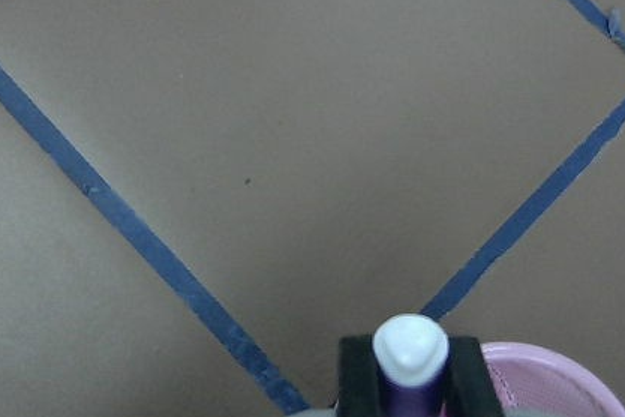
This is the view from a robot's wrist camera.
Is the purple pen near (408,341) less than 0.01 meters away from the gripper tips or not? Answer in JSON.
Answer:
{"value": false}
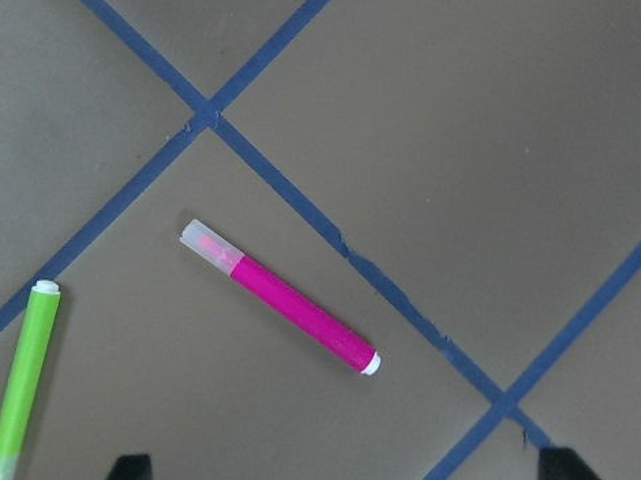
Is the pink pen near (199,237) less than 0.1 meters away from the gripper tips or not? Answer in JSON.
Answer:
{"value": false}
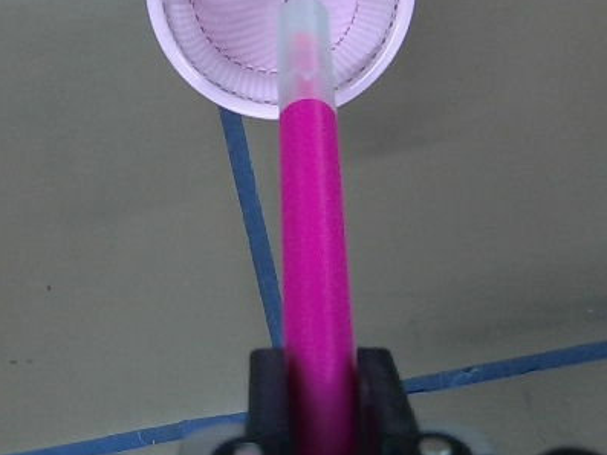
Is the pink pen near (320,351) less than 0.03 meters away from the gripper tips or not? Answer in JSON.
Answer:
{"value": true}
